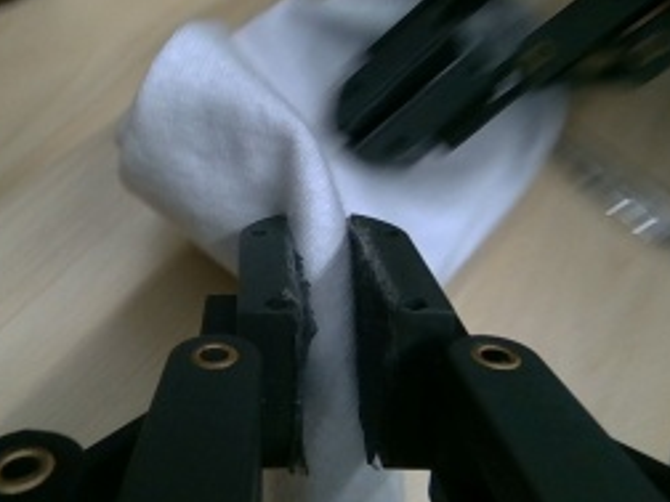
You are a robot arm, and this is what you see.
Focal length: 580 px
### What's the spatial distance between the spot at 168,150 and the spot at 461,168, in m? No need to be exact.
0.09

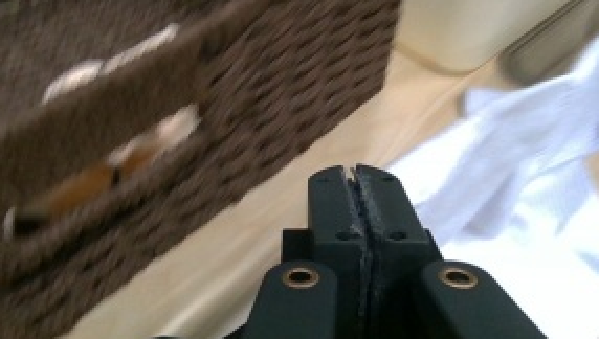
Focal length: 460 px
### What's the spatial distance between the spot at 128,270 and the spot at 363,308, in m? No need to be exact.
0.16

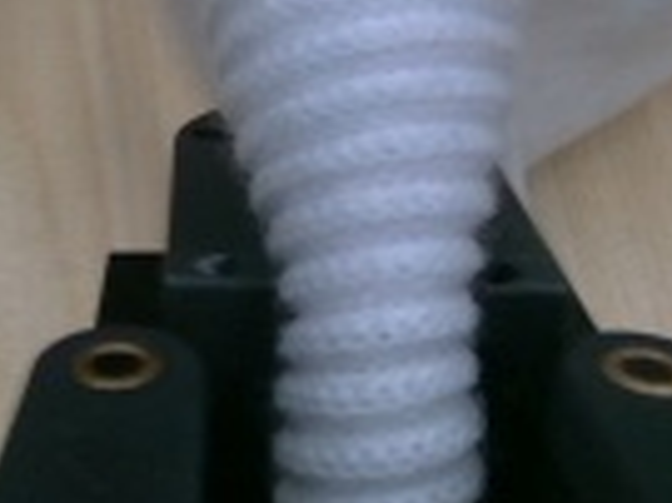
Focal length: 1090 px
### What's the spatial distance between the spot at 107,62 and the spot at 186,72, in m? No need to be exact.
0.01

